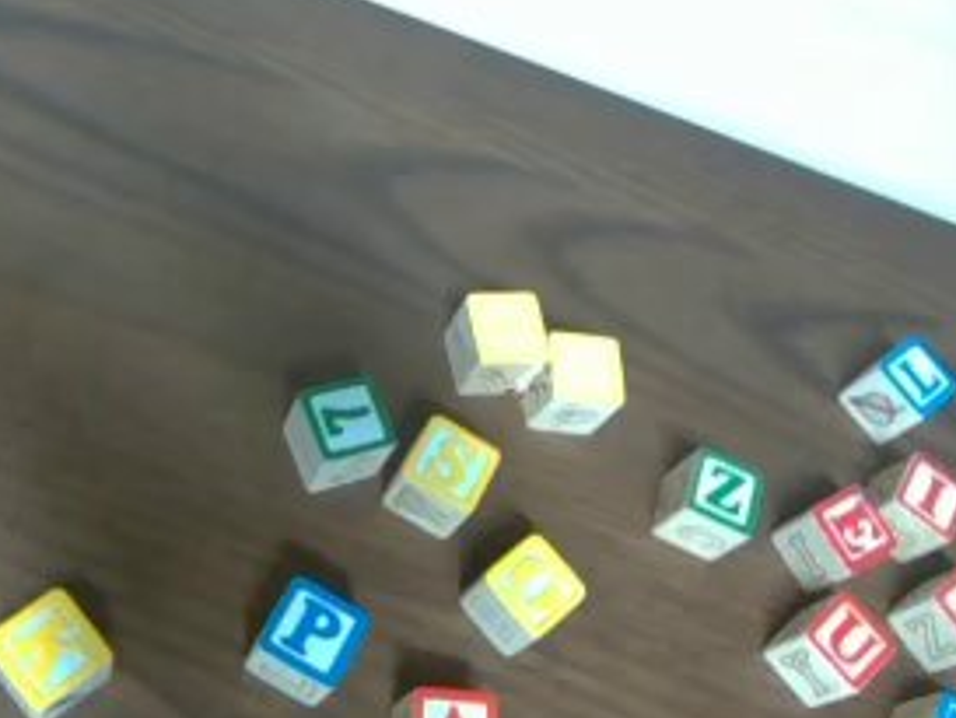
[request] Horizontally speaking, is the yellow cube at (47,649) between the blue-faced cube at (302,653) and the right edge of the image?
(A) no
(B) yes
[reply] A
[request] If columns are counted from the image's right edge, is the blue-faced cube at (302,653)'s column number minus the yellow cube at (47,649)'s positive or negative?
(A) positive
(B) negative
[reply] B
